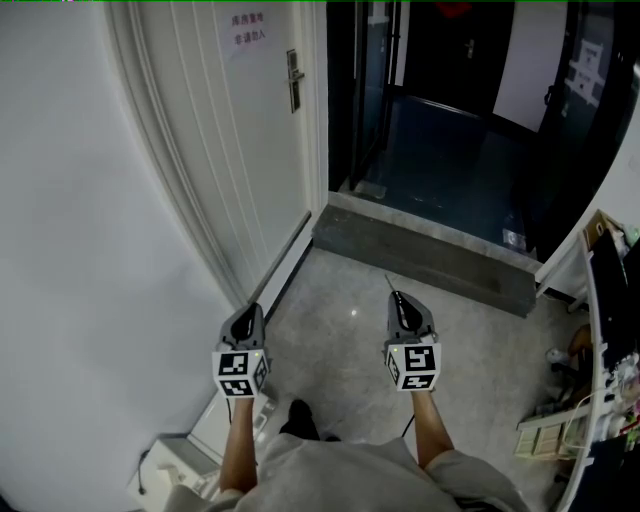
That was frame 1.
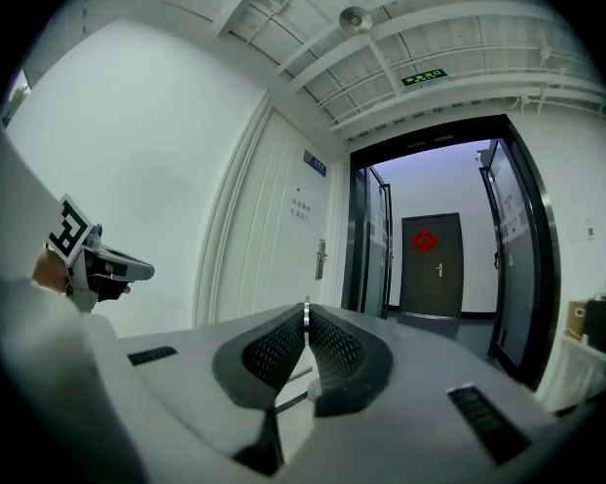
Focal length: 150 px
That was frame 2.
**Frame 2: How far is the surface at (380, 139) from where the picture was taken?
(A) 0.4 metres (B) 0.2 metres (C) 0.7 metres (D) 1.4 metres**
D

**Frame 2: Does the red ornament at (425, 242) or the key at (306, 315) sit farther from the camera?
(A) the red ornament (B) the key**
A

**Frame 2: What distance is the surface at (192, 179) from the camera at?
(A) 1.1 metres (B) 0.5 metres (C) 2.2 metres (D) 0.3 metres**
B

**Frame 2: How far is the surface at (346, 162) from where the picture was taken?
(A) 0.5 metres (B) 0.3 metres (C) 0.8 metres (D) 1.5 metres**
D

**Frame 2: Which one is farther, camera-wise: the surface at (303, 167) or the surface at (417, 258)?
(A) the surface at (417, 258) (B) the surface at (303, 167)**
A

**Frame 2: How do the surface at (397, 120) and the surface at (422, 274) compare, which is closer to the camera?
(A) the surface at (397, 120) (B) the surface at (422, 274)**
A

